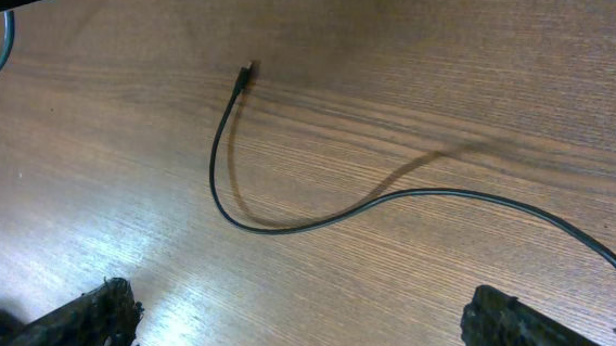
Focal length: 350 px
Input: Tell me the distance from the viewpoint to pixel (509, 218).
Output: Roughly 235mm.
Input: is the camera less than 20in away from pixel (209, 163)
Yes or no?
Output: yes
